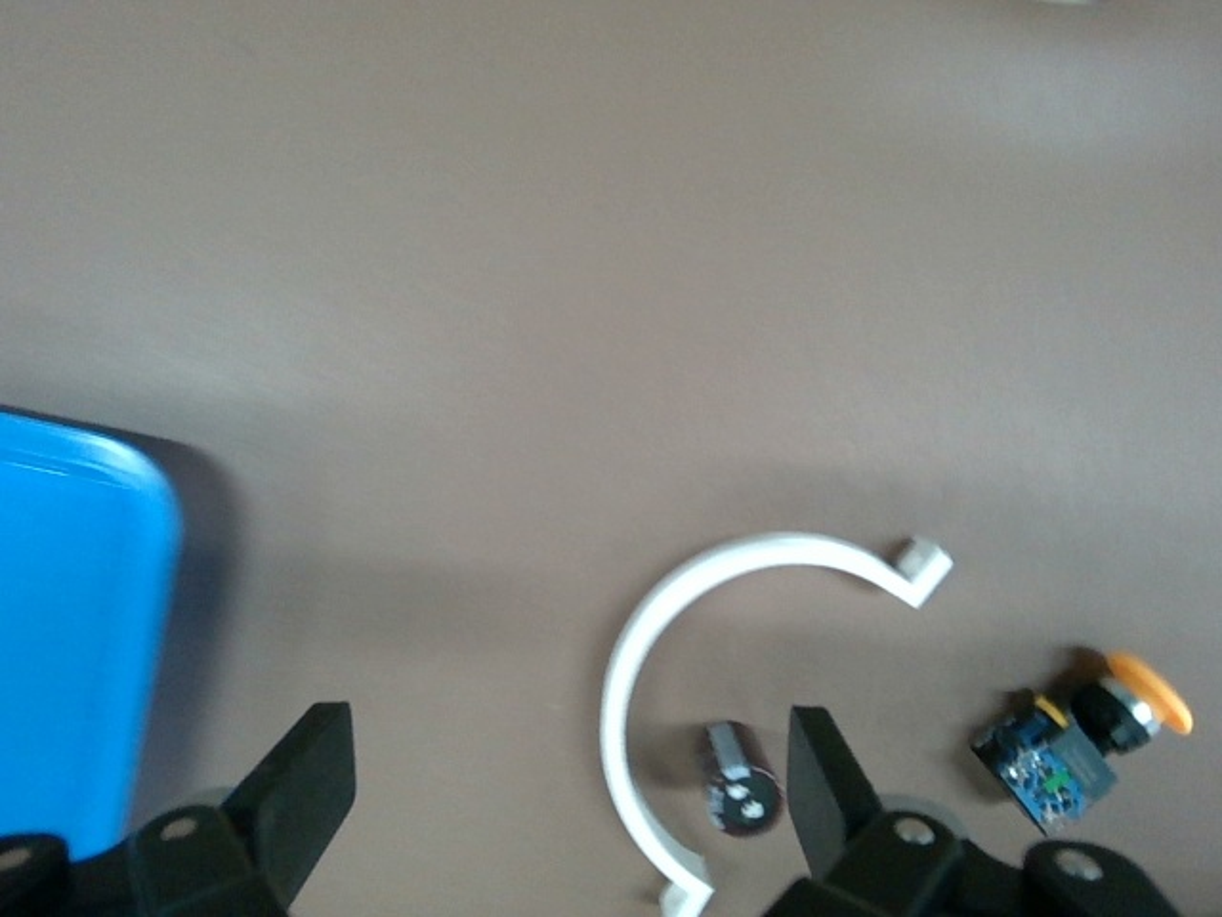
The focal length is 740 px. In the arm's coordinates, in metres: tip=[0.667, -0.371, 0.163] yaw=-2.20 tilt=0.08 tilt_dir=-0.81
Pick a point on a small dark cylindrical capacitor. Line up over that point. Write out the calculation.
Small dark cylindrical capacitor: pixel (745, 797)
Where the gripper would land: (589, 606)
Error right in the picture: about 0.060 m
Error up in the picture: about -0.067 m
Picture right, in the arm's axes = (cos(yaw), sin(yaw)) = (cos(-2.20), sin(-2.20)) = (-0.589, -0.808)
Picture up, in the arm's axes = (-sin(yaw), cos(yaw)) = (0.808, -0.589)
Move = error right * picture right + error up * picture up = 0.060 * (-0.589, -0.808) + (-0.067) * (0.808, -0.589) = (-0.089, -0.009) m
Target = tip + move = (0.667, -0.371) + (-0.089, -0.009) = (0.578, -0.380) m
Distance to move = sqrt((-0.089)^2 + (-0.009)^2) = 0.089 m
Lined up before moving (within 0.02 m)? 0.089 >= 0.02, so no
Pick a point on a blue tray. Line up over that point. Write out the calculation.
Blue tray: pixel (90, 526)
Where the gripper would land: (589, 606)
Error right in the picture: about -0.218 m
Error up in the picture: about 0.040 m
Picture right, in the arm's axes = (cos(yaw), sin(yaw)) = (cos(-2.20), sin(-2.20)) = (-0.589, -0.808)
Picture up, in the arm's axes = (-sin(yaw), cos(yaw)) = (0.808, -0.589)
Move = error right * picture right + error up * picture up = -0.218 * (-0.589, -0.808) + 0.040 * (0.808, -0.589) = (0.161, 0.153) m
Target = tip + move = (0.667, -0.371) + (0.161, 0.153) = (0.828, -0.218) m
Distance to move = sqrt(0.161^2 + 0.153^2) = 0.222 m
Lined up before moving (within 0.02 m)? 0.222 >= 0.02, so no
